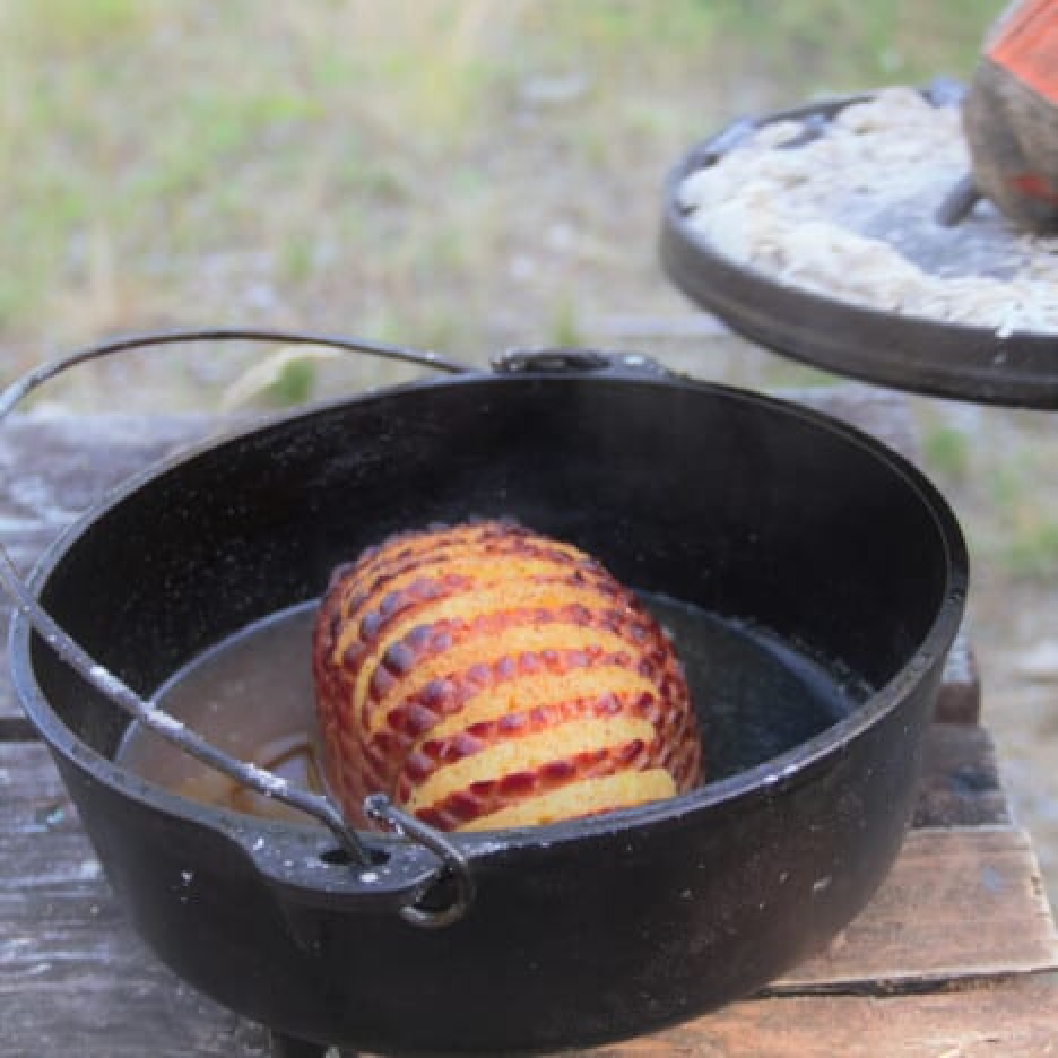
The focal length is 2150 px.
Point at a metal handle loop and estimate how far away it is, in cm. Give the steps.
Location: (435, 846)
Edges: (383, 794), (462, 916)
Size in pixels = sqrt((462 - 383)^2 + (916 - 794)^2) = 145 px
Real size: about 4.3 cm
Distance from the camera = focal length * real size / size in pixels = 2150 * 4.3 / 145 = 63.8 cm
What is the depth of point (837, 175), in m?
0.883
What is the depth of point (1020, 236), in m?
0.817
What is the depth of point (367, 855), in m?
0.641
